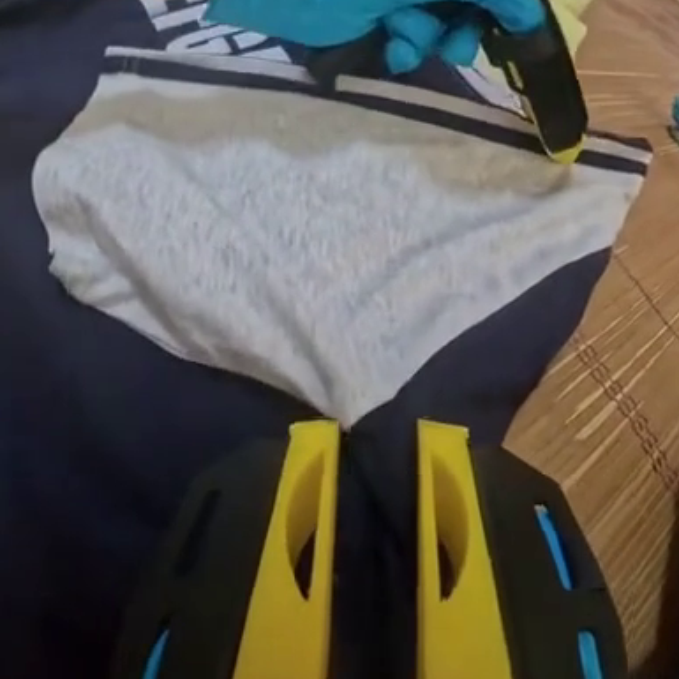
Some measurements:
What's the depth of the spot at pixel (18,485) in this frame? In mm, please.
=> 141 mm
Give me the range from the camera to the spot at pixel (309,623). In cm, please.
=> 6.5 cm
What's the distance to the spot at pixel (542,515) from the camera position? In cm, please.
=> 8.3 cm
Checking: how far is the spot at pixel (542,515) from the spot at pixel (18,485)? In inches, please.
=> 6.2 in
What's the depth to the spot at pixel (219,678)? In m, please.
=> 0.057 m
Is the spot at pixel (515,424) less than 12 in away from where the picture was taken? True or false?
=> true
